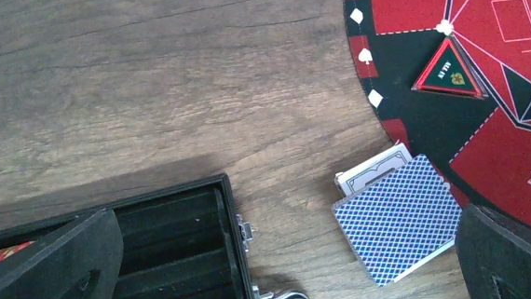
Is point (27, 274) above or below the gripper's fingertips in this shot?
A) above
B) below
B)
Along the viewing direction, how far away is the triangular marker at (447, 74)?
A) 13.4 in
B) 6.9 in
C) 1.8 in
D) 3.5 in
A)
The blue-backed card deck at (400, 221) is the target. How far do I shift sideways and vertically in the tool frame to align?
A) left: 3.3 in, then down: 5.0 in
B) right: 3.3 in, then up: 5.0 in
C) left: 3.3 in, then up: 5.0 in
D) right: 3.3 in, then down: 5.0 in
D)
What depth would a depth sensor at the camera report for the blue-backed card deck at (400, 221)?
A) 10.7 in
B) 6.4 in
A)
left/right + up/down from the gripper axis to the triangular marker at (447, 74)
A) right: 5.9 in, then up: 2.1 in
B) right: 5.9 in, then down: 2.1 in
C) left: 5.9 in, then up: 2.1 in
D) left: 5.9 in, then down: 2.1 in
B)
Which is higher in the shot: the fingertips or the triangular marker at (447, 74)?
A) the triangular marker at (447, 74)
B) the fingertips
A)
